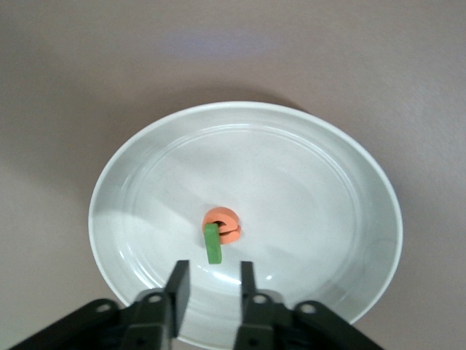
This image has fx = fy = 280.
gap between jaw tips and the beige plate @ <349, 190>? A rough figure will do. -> 10 cm
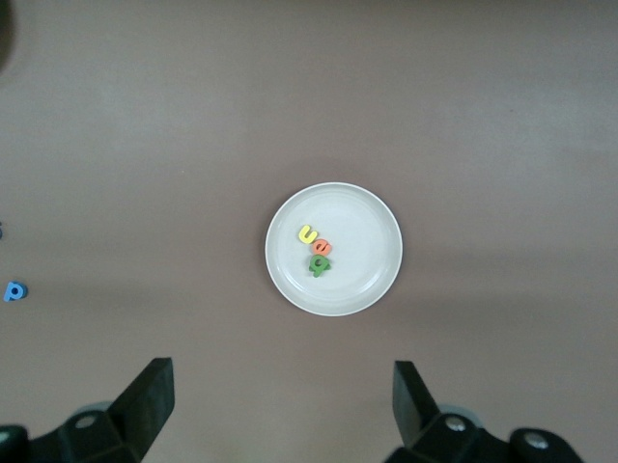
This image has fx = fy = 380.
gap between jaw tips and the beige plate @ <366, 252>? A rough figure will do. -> 41 cm
